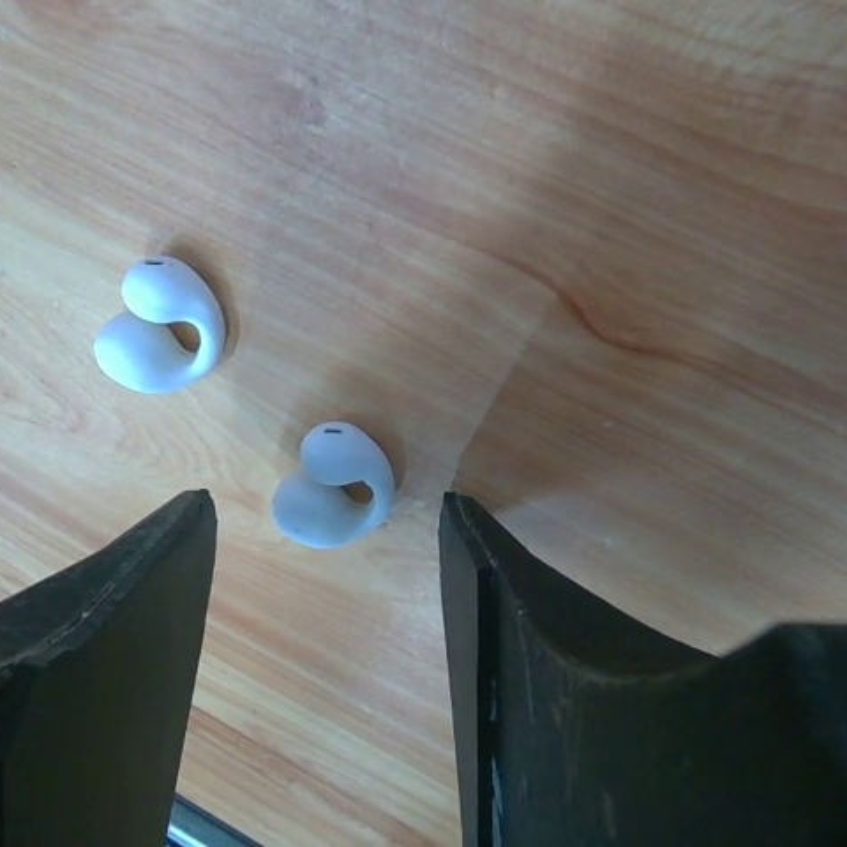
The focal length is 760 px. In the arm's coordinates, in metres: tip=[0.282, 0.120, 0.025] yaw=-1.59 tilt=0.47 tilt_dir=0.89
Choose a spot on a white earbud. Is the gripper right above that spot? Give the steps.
White earbud: pixel (143, 360)
Spot straight below the gripper: (323, 502)
Offset right in the picture ≈ -0.037 m
Offset up in the picture ≈ 0.026 m
Picture right, in the arm's axes = (cos(yaw), sin(yaw)) = (cos(-1.59), sin(-1.59)) = (-0.019, -1.000)
Picture up, in the arm's axes = (-sin(yaw), cos(yaw)) = (1.000, -0.019)
Move = offset right × picture right + offset up × picture up = -0.037 × (-0.019, -1.000) + 0.026 × (1.000, -0.019) = (0.027, 0.037) m
Target = tip + move = (0.282, 0.120) + (0.027, 0.037) = (0.309, 0.157) m
Distance to move = √(0.027² + 0.037²) = 0.046 m
Lined up (within 0.02 m)? 0.046 ≥ 0.02, so no
